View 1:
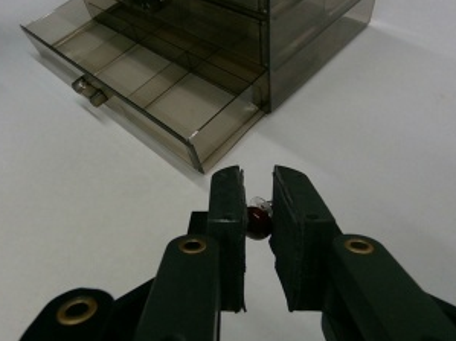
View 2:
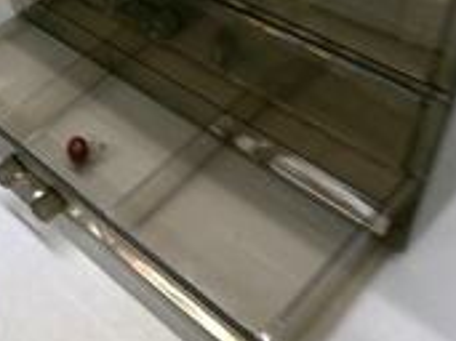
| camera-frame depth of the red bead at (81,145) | 23.0 cm. |
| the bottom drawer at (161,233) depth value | 21.3 cm. |
